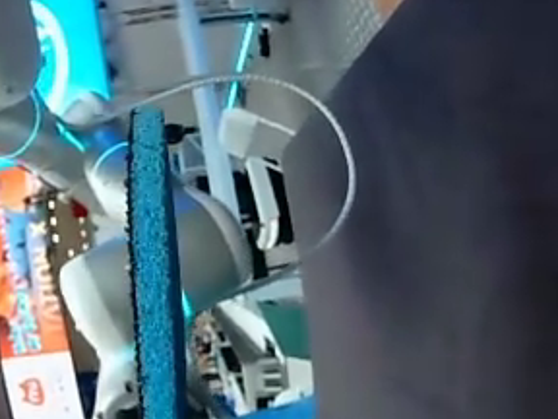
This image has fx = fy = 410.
1. i need the depth for the spot at pixel x=200, y=286
(Unit: centimetres) Answer in a sentence.
The spot at pixel x=200, y=286 sits 35.0 cm from the camera.
2. From the camera's point of view, which is nearer: the spot at pixel x=142, y=63 or the spot at pixel x=431, y=49? Answer in a sentence.
Between the spot at pixel x=142, y=63 and the spot at pixel x=431, y=49, the lens is nearest to the spot at pixel x=431, y=49.
3. Seen from the camera, which is farther off, the spot at pixel x=310, y=290 or the spot at pixel x=140, y=84? Answer in a sentence.
Between the spot at pixel x=310, y=290 and the spot at pixel x=140, y=84, the greater distance from the camera belongs to the spot at pixel x=140, y=84.
4. If I'm looking through this camera, how far away is the spot at pixel x=450, y=290, in centimetres? Answer in a sentence.
The depth at the spot at pixel x=450, y=290 is 41.4 cm.
5. Depth reading at the spot at pixel x=51, y=367, in centimetres? Answer in a sentence.
The distance from the camera to the spot at pixel x=51, y=367 is 613.7 cm.
6. How far are the spot at pixel x=431, y=49 and the spot at pixel x=450, y=290 from each other, in centimetres? Answer in a sentence.
The distance separating the spot at pixel x=431, y=49 and the spot at pixel x=450, y=290 is roughly 24.8 cm.
